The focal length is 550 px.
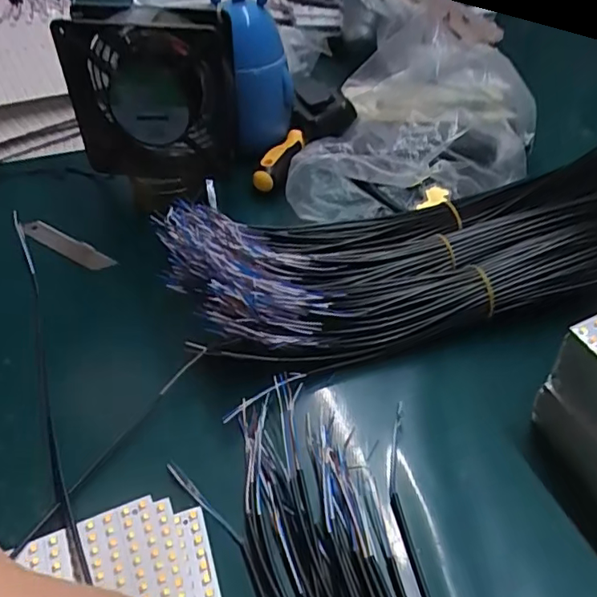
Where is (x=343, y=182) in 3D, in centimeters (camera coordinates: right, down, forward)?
(3.8, -9.7, 46.2)

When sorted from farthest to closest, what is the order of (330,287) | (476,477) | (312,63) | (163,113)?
1. (312,63)
2. (163,113)
3. (330,287)
4. (476,477)

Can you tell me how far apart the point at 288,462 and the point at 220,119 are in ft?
0.964

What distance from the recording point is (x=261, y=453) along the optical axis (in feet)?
1.027

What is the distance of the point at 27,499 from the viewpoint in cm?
29.5

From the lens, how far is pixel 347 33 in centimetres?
59.1

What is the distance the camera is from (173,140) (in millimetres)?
438

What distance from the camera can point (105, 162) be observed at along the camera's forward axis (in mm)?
515

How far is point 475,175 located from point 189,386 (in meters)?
0.272

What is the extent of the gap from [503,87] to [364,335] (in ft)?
0.861

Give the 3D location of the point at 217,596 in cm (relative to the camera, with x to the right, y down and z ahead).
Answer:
(-3.9, 14.3, 26.5)

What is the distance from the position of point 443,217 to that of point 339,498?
0.718ft

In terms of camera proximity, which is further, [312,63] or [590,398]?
[312,63]

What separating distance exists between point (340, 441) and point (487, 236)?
18.0 centimetres

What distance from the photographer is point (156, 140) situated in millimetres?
441

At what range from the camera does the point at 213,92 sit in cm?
44.3

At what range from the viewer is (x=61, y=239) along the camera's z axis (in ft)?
1.489

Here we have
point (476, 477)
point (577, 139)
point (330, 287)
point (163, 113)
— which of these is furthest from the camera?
point (577, 139)

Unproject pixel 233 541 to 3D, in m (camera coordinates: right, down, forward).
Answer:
(-0.033, 0.124, 0.283)

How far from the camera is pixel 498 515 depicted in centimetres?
29.4

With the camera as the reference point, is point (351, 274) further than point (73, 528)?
Yes

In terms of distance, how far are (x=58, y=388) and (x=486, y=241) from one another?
1.021 feet

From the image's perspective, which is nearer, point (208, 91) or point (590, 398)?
point (590, 398)
